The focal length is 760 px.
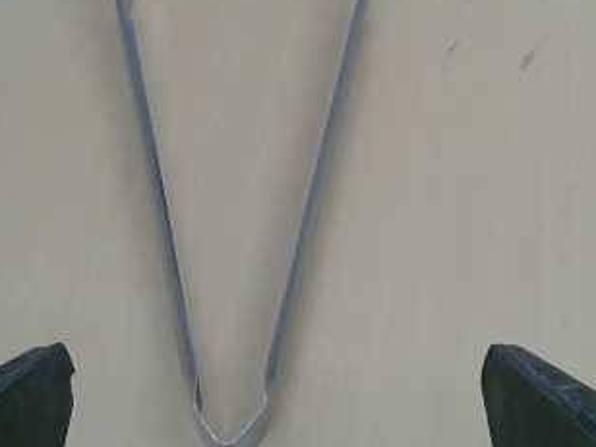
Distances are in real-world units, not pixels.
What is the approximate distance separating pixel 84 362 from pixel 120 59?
153 mm

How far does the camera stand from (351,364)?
0.25 metres

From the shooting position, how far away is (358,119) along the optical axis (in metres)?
0.32

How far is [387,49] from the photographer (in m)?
0.34

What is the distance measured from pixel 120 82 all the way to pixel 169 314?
0.12 meters

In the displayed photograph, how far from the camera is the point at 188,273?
0.27m

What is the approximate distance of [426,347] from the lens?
0.25m

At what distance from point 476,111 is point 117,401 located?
0.19 metres

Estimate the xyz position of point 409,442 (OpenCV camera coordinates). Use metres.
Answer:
(0.035, 0.068, 0.231)

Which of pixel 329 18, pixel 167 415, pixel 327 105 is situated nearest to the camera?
pixel 167 415

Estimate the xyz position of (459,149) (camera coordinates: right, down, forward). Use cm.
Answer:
(6.5, -2.9, 30.6)

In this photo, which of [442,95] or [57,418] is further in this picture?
[442,95]

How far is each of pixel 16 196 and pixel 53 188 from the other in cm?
1.4

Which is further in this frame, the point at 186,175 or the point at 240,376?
the point at 186,175

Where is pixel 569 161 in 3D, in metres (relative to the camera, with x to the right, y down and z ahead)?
(0.108, -0.024, 0.301)

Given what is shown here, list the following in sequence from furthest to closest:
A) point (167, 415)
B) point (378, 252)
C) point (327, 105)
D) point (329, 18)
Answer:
point (329, 18), point (327, 105), point (378, 252), point (167, 415)

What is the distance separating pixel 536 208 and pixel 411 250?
0.05m

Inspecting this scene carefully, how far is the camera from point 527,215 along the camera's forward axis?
0.28m

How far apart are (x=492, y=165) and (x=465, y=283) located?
0.193ft

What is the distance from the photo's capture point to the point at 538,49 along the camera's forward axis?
343mm

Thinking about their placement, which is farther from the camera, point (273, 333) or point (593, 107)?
point (593, 107)

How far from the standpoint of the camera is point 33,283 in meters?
0.27

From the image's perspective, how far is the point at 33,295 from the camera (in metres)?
0.27
